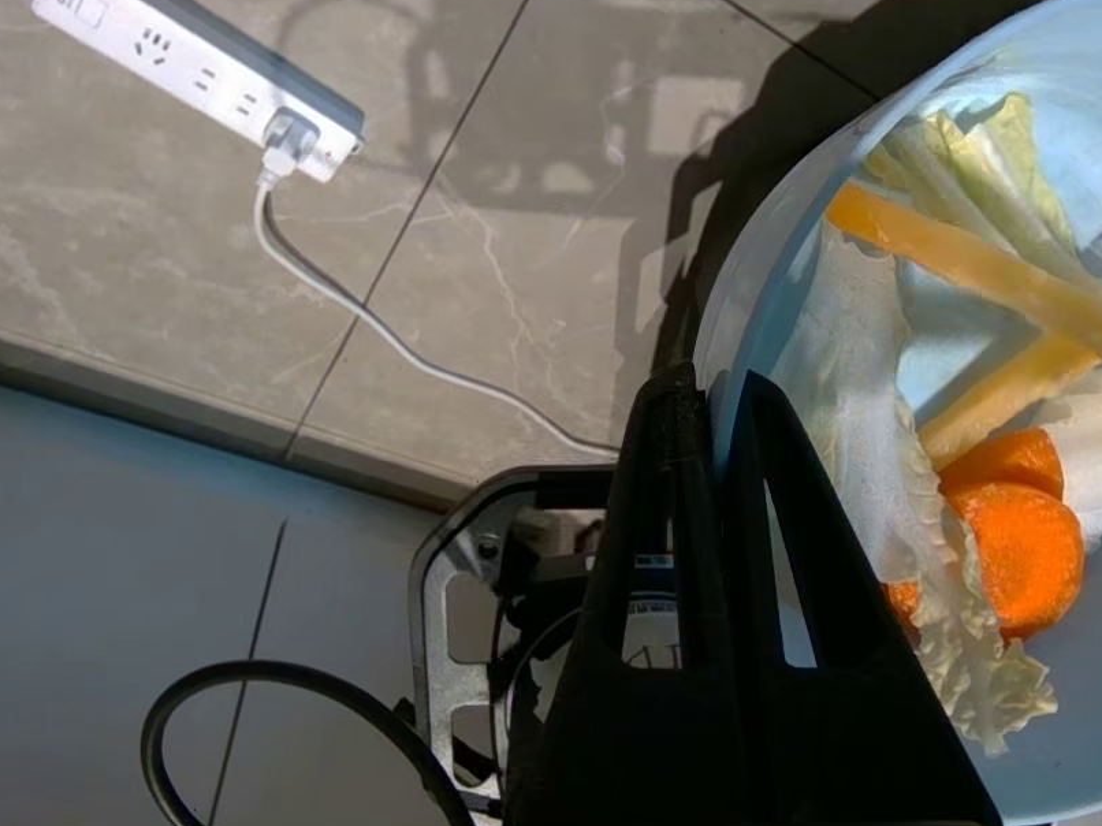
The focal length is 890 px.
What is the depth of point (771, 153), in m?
0.71
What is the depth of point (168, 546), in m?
0.83
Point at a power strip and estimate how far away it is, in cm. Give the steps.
Location: (105, 2)
Edges: (174, 96), (220, 20)
Apparent size = √((220 − 174)² + (96 − 20)²) = 89 px
True size ≈ 6.2 cm
Depth = focal length × true size / apparent size = 890 × 6.2 / 89 = 62.0 cm
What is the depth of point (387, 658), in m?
0.89
